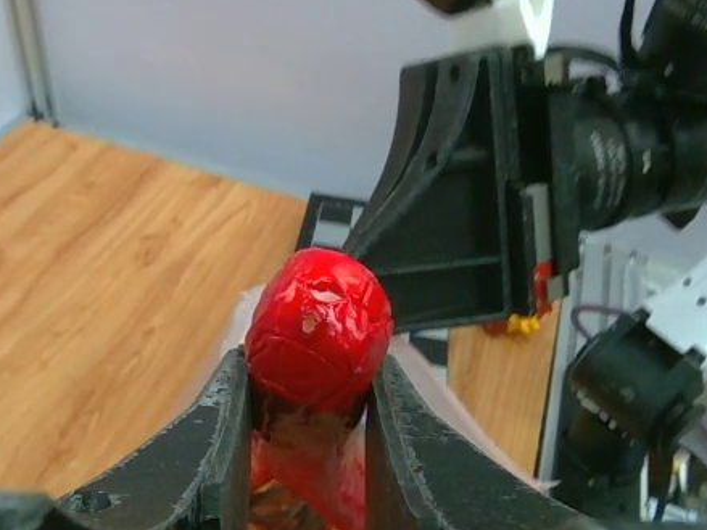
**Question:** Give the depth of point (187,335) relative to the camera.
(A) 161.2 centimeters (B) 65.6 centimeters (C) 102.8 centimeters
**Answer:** B

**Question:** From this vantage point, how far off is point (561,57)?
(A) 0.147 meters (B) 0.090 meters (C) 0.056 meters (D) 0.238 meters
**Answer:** D

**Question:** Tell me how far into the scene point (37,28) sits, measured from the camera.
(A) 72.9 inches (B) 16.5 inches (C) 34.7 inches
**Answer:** C

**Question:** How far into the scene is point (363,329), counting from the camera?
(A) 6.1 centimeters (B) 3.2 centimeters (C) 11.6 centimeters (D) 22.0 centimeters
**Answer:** C

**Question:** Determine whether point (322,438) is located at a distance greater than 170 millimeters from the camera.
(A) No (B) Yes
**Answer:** A

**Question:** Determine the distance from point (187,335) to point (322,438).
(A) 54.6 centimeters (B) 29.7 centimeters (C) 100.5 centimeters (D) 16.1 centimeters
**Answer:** A

